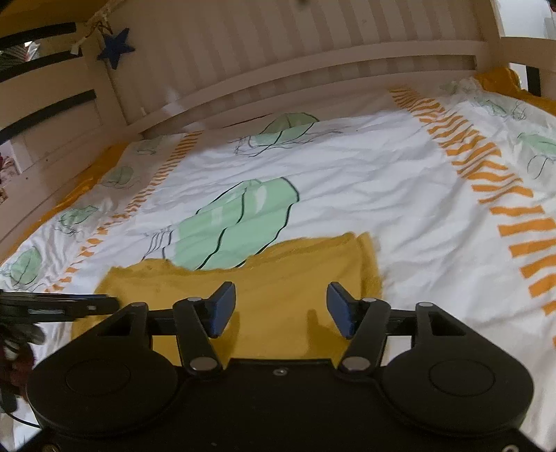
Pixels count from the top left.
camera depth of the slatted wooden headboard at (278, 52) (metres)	0.914
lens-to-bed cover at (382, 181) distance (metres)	0.363
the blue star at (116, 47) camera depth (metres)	0.908
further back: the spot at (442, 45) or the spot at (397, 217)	spot at (442, 45)
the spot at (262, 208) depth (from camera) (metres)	0.417
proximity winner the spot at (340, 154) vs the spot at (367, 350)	spot at (367, 350)
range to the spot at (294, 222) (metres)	0.351
